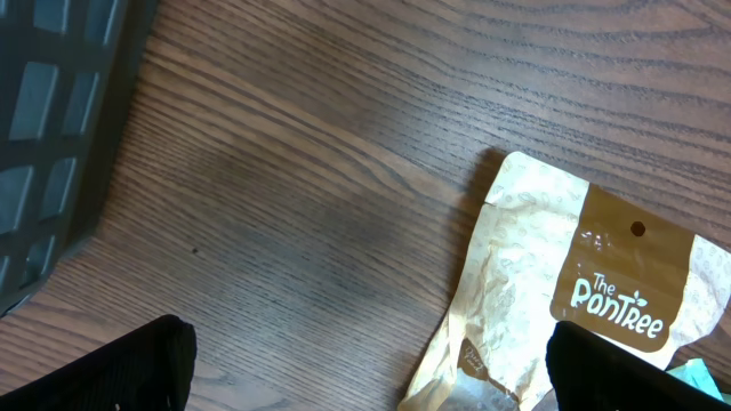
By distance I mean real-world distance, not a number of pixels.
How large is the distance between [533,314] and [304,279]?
4.79 inches

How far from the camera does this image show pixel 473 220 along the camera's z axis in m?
0.204

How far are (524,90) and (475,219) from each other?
0.071 metres

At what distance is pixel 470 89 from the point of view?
0.190m

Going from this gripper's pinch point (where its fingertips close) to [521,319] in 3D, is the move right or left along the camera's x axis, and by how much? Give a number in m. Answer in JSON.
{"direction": "right", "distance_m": 0.073}

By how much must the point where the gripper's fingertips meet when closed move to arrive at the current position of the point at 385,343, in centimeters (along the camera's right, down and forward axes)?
(1.2, 4.8, 12.5)

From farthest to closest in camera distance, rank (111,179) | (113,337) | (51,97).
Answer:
(113,337)
(111,179)
(51,97)

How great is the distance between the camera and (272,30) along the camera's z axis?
18.7 centimetres

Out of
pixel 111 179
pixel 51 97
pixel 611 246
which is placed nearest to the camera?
pixel 51 97

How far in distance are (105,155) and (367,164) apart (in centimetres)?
13.9

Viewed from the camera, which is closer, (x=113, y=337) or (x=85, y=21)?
(x=85, y=21)

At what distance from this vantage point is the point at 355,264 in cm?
21.1

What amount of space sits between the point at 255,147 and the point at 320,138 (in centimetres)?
3.6

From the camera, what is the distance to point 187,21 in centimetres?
18.7

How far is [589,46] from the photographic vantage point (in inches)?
7.25

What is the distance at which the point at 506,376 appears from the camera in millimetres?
182

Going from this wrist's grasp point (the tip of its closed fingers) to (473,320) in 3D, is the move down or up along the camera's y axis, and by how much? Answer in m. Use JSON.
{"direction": "down", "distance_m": 0.024}

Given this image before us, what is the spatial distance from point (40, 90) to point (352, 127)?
127 mm

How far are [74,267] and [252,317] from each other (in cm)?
11.0

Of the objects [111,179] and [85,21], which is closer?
[85,21]

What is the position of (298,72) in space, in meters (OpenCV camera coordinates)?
(-0.035, -0.069, 0.191)

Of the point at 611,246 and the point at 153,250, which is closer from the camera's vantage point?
the point at 611,246

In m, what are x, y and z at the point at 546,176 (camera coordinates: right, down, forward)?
(0.085, -0.014, 0.175)

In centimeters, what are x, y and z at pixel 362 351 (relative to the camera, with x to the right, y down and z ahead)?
(-0.3, 8.7, 22.2)

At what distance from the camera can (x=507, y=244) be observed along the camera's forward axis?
0.564 ft

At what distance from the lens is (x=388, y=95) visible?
0.629 feet

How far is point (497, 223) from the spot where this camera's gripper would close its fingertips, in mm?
104
